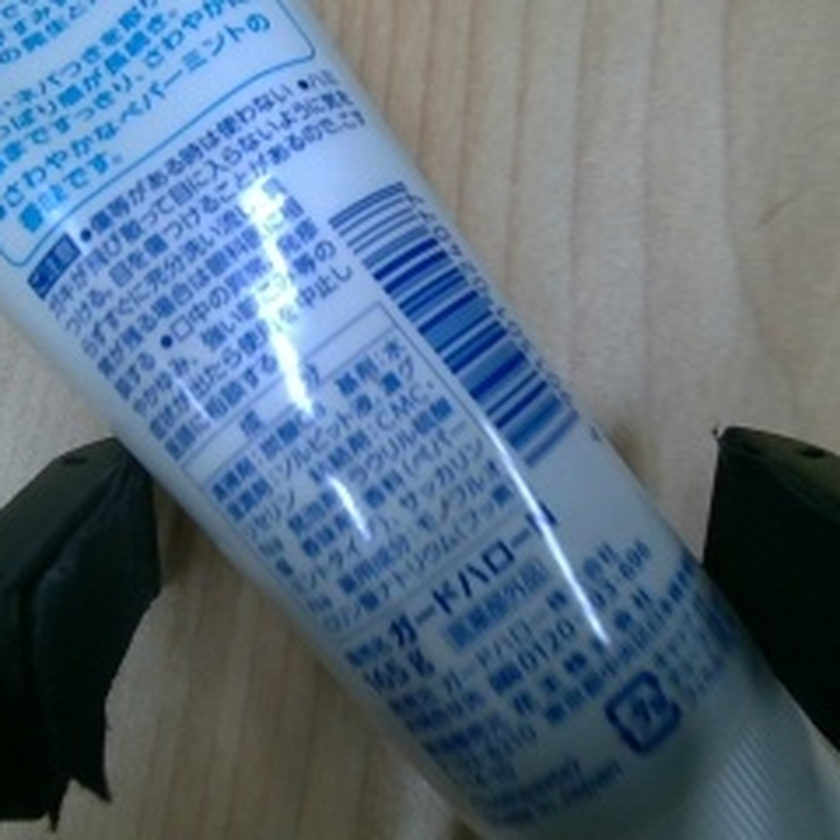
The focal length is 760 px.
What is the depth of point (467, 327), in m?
0.08
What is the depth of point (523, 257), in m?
0.11
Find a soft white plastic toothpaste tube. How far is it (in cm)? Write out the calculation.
Pixel: (138, 152)
Edges: (191, 512), (467, 245)
Size in pixels = sqrt((467 - 191)^2 + (512 - 245)^2) = 384 px
Actual size ≈ 3.9 cm
Distance = focal length * actual size / size in pixels = 760 * 3.9 / 384 = 7.7 cm
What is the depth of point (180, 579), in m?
0.10
